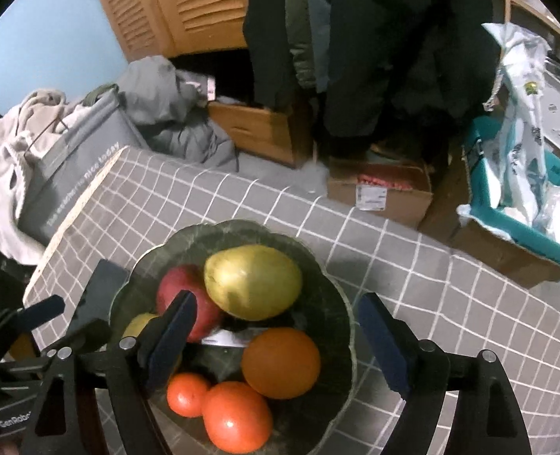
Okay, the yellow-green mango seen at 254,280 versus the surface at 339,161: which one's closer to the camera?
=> the yellow-green mango seen at 254,280
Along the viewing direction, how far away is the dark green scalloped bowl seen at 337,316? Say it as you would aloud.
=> eighteen centimetres
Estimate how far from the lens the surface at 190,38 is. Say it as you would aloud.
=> fifty-one centimetres
